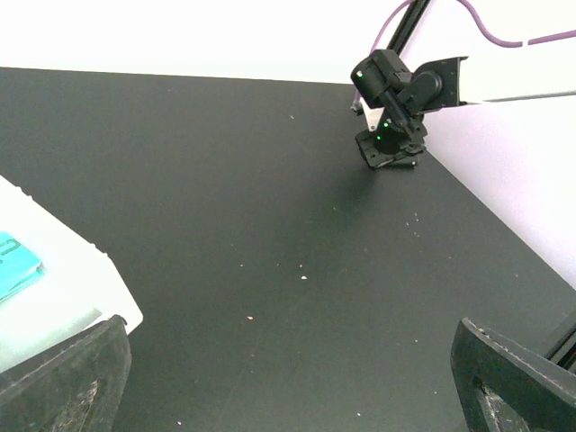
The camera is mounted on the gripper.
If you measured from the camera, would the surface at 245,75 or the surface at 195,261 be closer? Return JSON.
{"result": "surface at 195,261"}
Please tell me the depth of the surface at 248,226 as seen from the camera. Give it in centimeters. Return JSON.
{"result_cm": 47.0}
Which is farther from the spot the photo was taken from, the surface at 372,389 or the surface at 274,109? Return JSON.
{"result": "surface at 274,109"}
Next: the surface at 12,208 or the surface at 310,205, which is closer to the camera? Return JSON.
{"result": "surface at 12,208"}
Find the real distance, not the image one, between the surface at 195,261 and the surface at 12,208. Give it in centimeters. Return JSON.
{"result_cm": 17.8}
